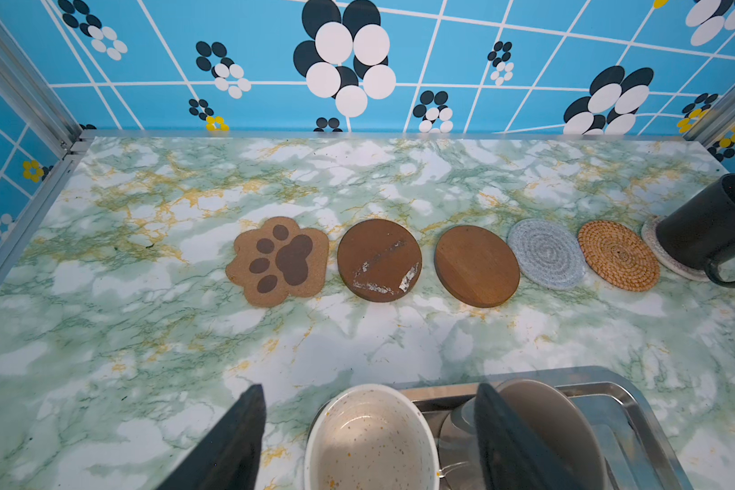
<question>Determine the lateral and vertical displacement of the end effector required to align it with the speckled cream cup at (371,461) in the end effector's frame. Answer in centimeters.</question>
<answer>0.5 centimeters to the right, 21.7 centimeters down.</answer>
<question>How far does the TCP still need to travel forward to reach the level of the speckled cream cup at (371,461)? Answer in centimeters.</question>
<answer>Approx. 9.6 centimeters.</answer>
